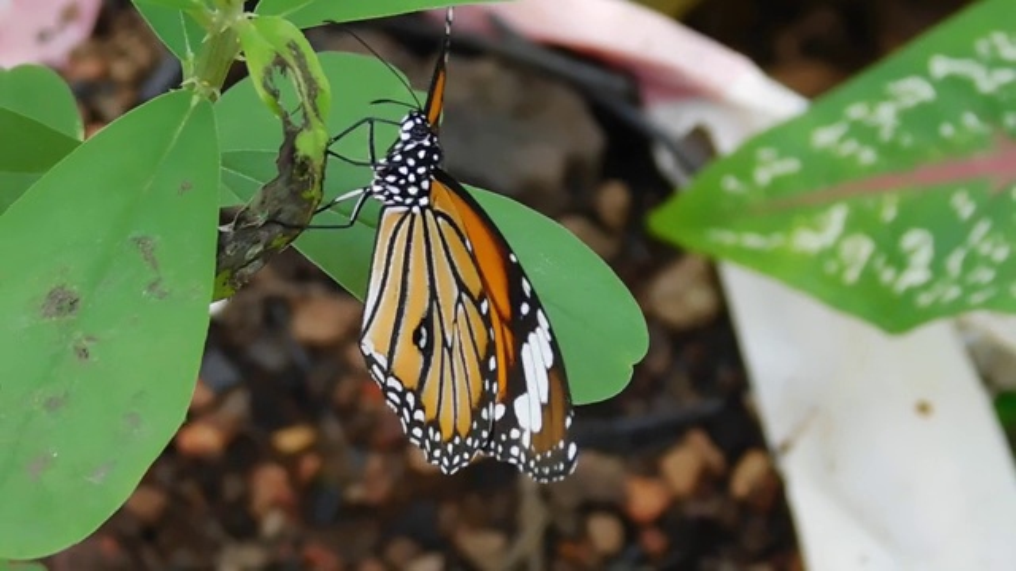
longest extent of the butterfly: 43 mm
distance from the large green leaf at (534, 235) to the small pebble at (685, 294): 151 mm
the large green leaf at (534, 235) longest dimension: 48 mm
deeper object, the large green leaf at (534, 235) vs the small pebble at (685, 294): The small pebble
the butterfly depth estimate: 190 mm
